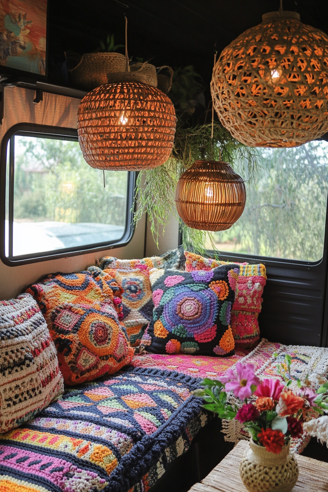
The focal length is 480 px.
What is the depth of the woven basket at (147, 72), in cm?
262.9
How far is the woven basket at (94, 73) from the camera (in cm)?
252.1
